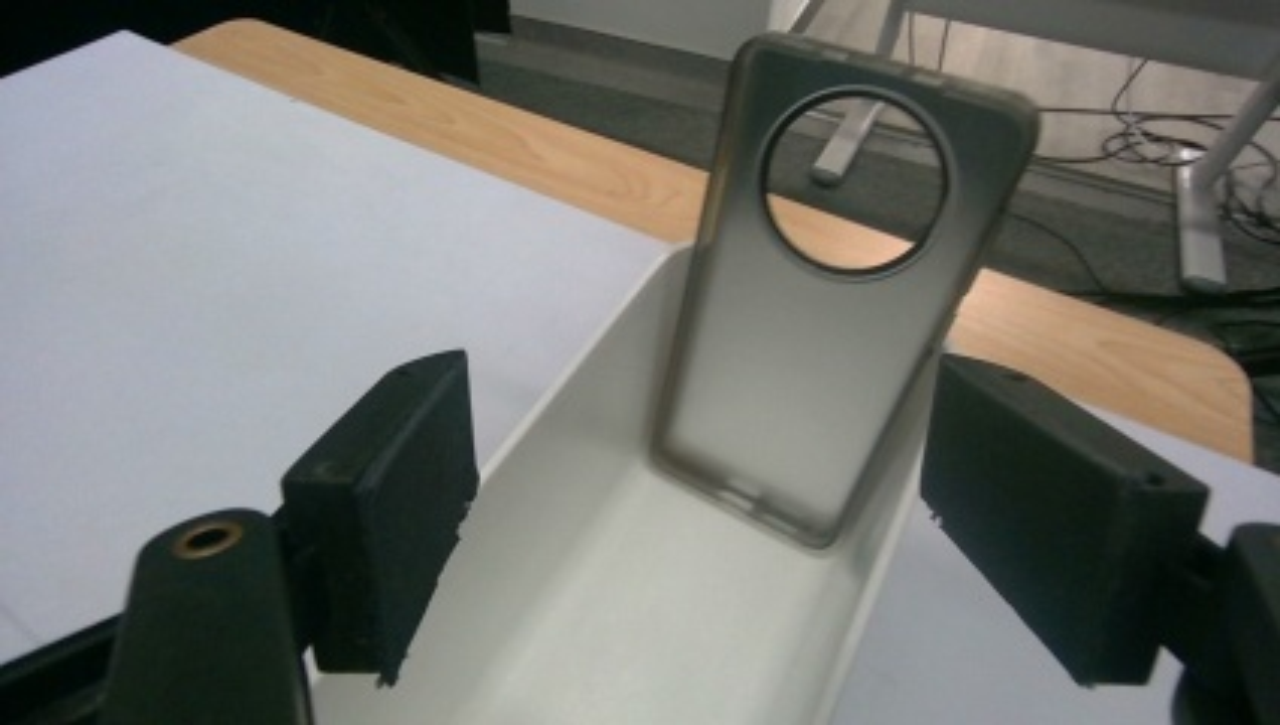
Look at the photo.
Find the long white tray seen at (605,605) in the image. Is the translucent grey phone case seen at (822,348) to the right or left of it?
Right
In the picture, does the path from the long white tray seen at (605,605) to the translucent grey phone case seen at (822,348) go down or up?
Up
Does the translucent grey phone case seen at (822,348) come in narrower than 4.5 cm? Yes or no?
No
